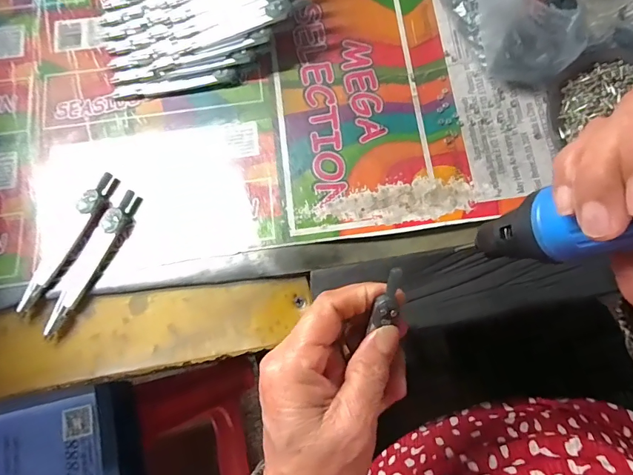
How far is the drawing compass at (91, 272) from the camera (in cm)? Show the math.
Edge pixels: (135, 194), (44, 338)
Real span across the view ≈ 11.7 cm
Apparent span = √((135 - 44)² + (338 - 194)²) = 170 px
Focal length ≈ 410 px
Distance from the camera = focal length × real span / apparent span = 410 × 11.7 / 170 = 28.2 cm
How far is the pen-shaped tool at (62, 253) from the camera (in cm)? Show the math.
Edge pixels: (112, 174), (22, 316)
Real span across the view ≈ 11.6 cm
Apparent span = √((112 - 22)² + (316 - 174)²) = 168 px
Distance from the camera = focal length × real span / apparent span = 410 × 11.6 / 168 = 28.3 cm
